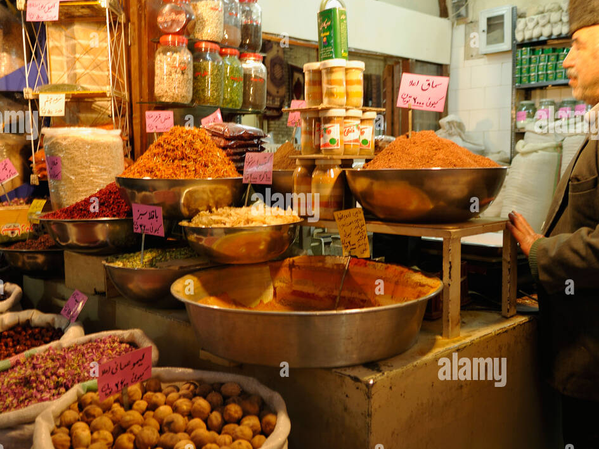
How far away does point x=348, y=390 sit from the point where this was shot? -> 58.3 inches.
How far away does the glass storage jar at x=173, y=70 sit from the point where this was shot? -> 106.0 inches.
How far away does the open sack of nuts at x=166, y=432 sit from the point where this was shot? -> 57.3 inches.
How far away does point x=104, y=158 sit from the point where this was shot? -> 98.4 inches.
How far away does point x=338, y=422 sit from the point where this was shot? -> 59.3 inches.
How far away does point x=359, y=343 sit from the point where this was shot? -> 57.4 inches.
